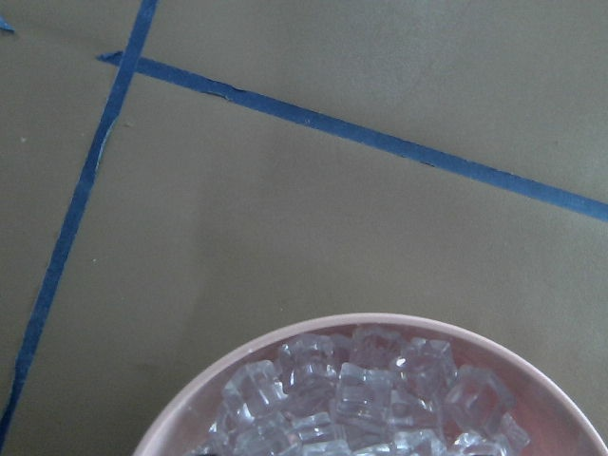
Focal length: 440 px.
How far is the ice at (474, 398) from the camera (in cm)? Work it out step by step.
True span ≈ 2.6 cm
Endpoints: (452, 388), (503, 413)
Apparent span = √((503 - 452)² + (413 - 388)²) = 57 px
Distance = focal length · true span / apparent span = 440 · 2.6 / 57 = 20.1 cm
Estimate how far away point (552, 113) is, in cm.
26.8
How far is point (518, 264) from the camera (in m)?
0.265
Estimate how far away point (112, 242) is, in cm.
26.5
